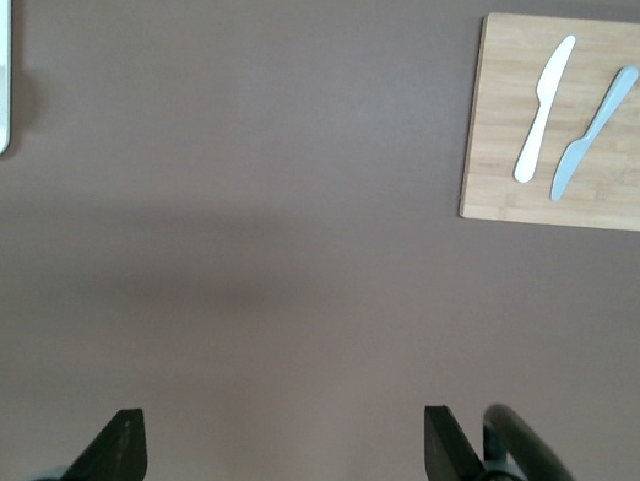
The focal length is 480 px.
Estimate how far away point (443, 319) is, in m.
0.625
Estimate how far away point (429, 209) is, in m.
0.600
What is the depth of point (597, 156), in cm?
57.5
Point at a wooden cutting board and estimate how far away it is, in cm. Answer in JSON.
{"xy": [622, 189], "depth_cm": 58.4}
